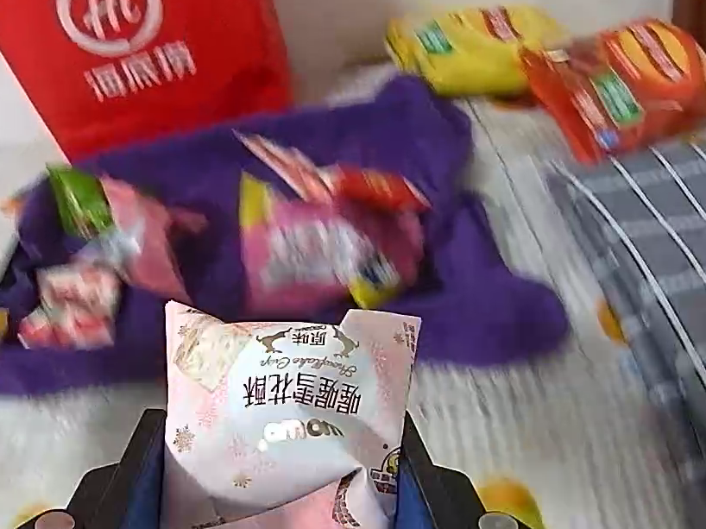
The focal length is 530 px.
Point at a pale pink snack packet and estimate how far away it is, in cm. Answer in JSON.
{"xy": [284, 409], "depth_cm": 9.3}
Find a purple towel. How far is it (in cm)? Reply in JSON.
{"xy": [482, 297], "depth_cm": 24.8}
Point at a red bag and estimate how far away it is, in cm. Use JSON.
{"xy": [629, 81], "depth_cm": 31.4}
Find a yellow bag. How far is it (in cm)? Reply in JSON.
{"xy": [474, 47], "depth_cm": 39.7}
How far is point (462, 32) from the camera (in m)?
0.404
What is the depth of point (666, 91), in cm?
30.8
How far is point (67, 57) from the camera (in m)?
0.392
